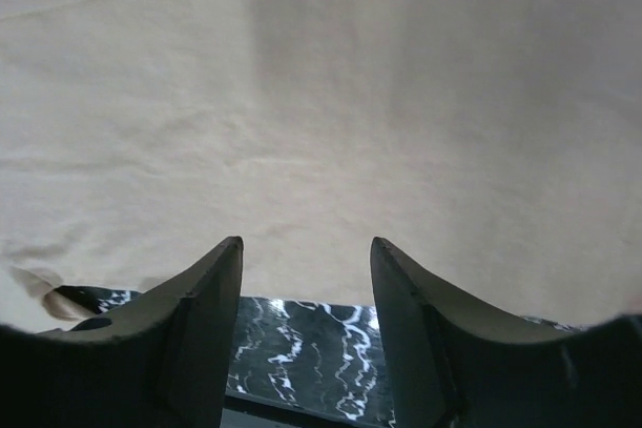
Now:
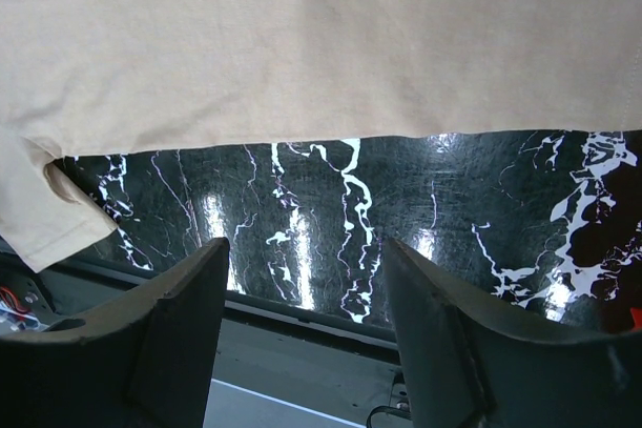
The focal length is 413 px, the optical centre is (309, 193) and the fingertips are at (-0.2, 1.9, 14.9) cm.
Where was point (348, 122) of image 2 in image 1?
[352, 294]
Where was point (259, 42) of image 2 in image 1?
[271, 232]
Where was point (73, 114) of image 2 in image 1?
[75, 257]
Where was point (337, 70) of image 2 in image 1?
[345, 259]
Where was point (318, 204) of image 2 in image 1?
[320, 340]
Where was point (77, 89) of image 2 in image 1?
[81, 239]
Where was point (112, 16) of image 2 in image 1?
[124, 194]
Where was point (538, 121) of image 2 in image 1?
[520, 310]
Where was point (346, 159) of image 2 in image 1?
[348, 314]
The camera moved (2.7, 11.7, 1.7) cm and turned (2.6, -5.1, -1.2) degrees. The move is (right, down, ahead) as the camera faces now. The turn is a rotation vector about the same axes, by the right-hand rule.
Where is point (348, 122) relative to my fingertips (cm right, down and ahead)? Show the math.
Same point in image 1: (352, 294)
Lens distortion: small
Without the rotation = (352, 294) rotated by (-2.6, 5.1, 1.2) degrees = (388, 317)
Shift in y = 317 - 122 = 195 px
Pixels from centre = 317 - 193 = 124 px
Depth = (focal length * move down - pixels from centre * move ahead) / shift = (413 * 11.7 - 124 * 1.7) / 195 = (4832.1 - 210.8) / 195 = 4621.3 / 195 = 23.7 cm
Right of the camera = (x - centre x) * depth / focal length = (348 - 309) * 23.7 / 413 = 2.2 cm
Down from the camera = (y - centre y) * depth / focal length = (122 - 193) * 23.7 / 413 = -4.1 cm
Offset = (right, down, depth) - fingertips = (2.2, -4.1, 23.7) - (-0.2, 1.9, 14.9) = (2.4, -6.0, 8.8) cm
Between the fingers? no
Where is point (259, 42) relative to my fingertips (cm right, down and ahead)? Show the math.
Same point in image 1: (271, 232)
Lens distortion: small
Without the rotation = (271, 232) rotated by (-2.6, 5.1, 1.2) degrees = (307, 250)
Shift in y = 250 - 42 = 208 px
Pixels from centre = 250 - 193 = 57 px
Depth = (focal length * move down - pixels from centre * move ahead) / shift = (413 * 11.7 - 57 * 1.7) / 208 = (4832.1 - 96.9) / 208 = 4735.2 / 208 = 22.8 cm
Right of the camera = (x - centre x) * depth / focal length = (259 - 309) * 22.8 / 413 = -2.8 cm
Down from the camera = (y - centre y) * depth / focal length = (42 - 193) * 22.8 / 413 = -8.3 cm
Offset = (right, down, depth) - fingertips = (-2.8, -8.3, 22.8) - (-0.2, 1.9, 14.9) = (-2.6, -10.2, 7.9) cm
Between the fingers? no
